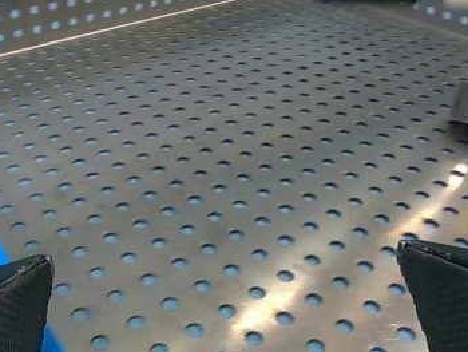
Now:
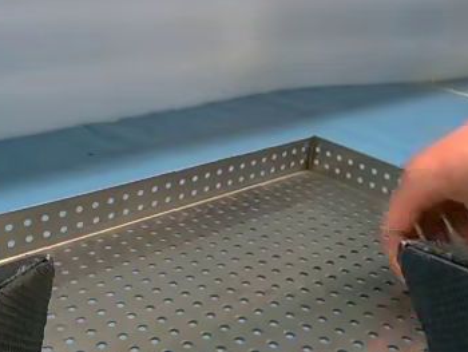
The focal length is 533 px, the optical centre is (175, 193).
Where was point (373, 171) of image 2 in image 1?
out of view
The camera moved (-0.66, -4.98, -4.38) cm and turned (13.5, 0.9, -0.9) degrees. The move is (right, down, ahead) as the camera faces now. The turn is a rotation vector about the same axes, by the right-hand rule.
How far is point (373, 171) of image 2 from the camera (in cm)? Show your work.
Same point in image 1: out of view, so can't triangulate
Depth by eye ≈ 52.5 cm
